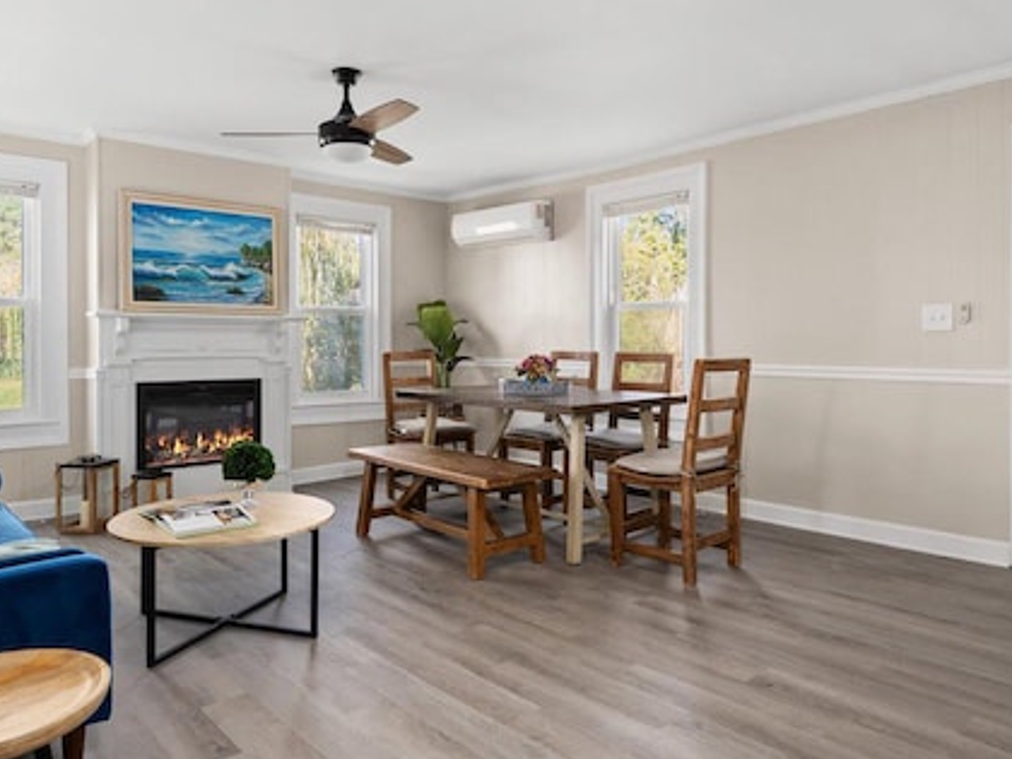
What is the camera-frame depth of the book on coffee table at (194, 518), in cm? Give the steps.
Opposite edges: (155, 524), (251, 512)
Actual span parallel to the image plane ≈ 34.3 cm
Span in pixels = √((251 - 155)² + (524 - 512)²) = 97 px
Focal length ≈ 780 px
Depth = focal length · actual span / span in pixels = 780 · 34.3 / 97 = 275.8 cm
